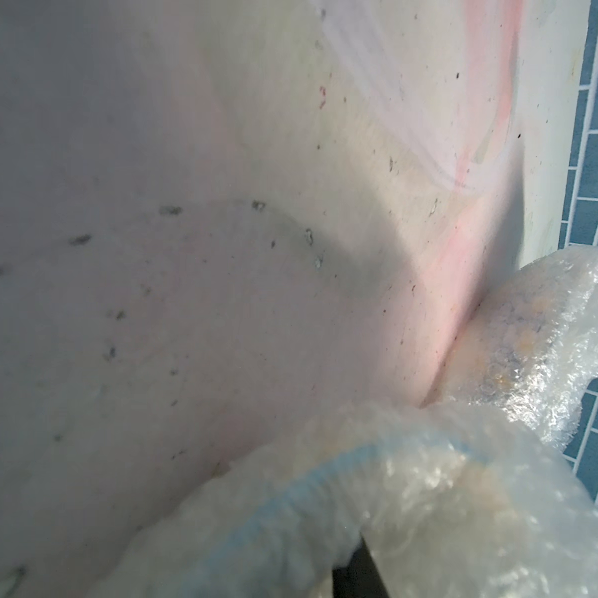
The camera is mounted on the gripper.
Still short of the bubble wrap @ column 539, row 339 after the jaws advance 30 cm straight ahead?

No

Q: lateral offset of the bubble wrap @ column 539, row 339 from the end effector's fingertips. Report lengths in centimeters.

Something like 14 cm to the right.

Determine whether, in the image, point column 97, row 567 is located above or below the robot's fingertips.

In the image, point column 97, row 567 is below the robot's fingertips.

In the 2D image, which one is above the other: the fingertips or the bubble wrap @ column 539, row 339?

The bubble wrap @ column 539, row 339 appears above the fingertips in the 2D image.

